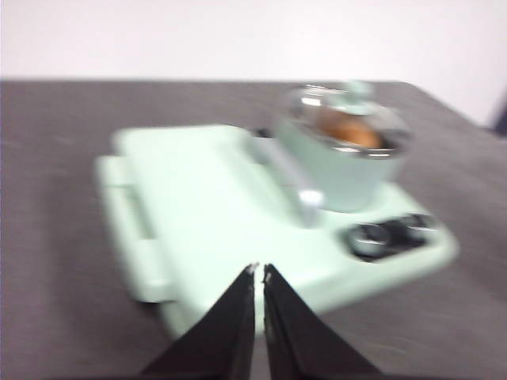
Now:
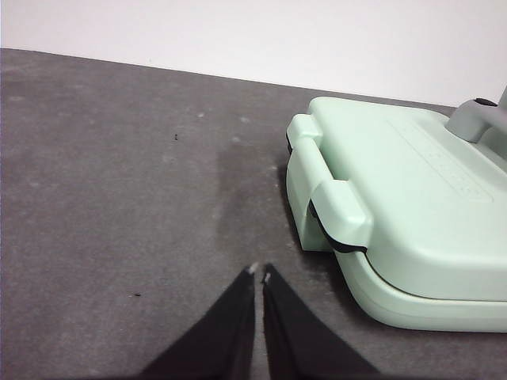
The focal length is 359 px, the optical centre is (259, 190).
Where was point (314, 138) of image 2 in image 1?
[125, 186]
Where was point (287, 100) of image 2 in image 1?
[114, 104]
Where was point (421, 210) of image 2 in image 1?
[203, 263]
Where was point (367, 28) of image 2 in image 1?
[184, 21]
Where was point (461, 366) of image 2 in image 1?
[253, 357]
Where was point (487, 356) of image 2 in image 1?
hidden
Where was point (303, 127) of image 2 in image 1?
[112, 175]
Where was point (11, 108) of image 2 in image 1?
out of view
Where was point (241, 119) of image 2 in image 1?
[62, 142]
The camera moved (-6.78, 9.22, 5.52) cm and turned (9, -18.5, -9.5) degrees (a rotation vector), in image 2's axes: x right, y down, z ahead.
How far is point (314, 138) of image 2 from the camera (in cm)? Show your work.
Same point in image 1: (125, 186)
Lens distortion: small
With the camera's turn undone = (125, 186) rotated by (-9, 18.5, 9.5) degrees = (244, 230)
Shift in y = 230 - 138 = 92 px
Pixels from centre = 230 - 190 = 40 px
Depth = (focal length * move down - pixels from centre * move ahead) / shift = (359 * 9.22 - 40 * 5.52) / 92 = (3309.98 - 220.8) / 92 = 3089.18 / 92 = 33.6 cm
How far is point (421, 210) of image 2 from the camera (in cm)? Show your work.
Same point in image 1: (203, 263)
Lens distortion: small
With the camera's turn undone = (203, 263) rotated by (-9, 18.5, 9.5) degrees = (303, 323)
Shift in x = 303 - 421 = -118 px
Pixels from centre = 303 - 259 = 44 px
Depth = (focal length * move right - pixels from centre * move ahead) / shift = (359 * (-6.78) - 44 * 5.52) / (-118) = (-2434.02 - 242.88) / (-118) = -2676.9 / (-118) = 22.7 cm
